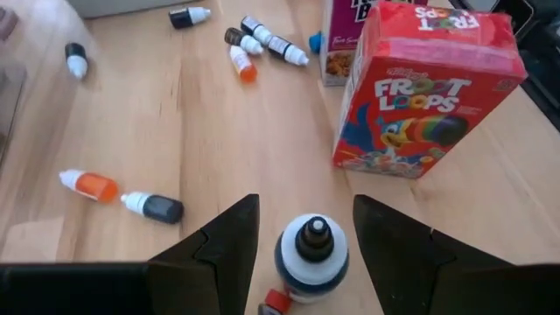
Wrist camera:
### What is the Euclidean distance from the gripper fingertips to the orange-bodied little bottle at [90, 185]?
Options: 19.3 centimeters | 5.4 centimeters | 36.6 centimeters | 10.2 centimeters
19.3 centimeters

### What is the Euclidean distance from the gripper fingertips to the upright dark bottle at [311, 256]?
Options: 2.8 centimeters | 1.8 centimeters
1.8 centimeters

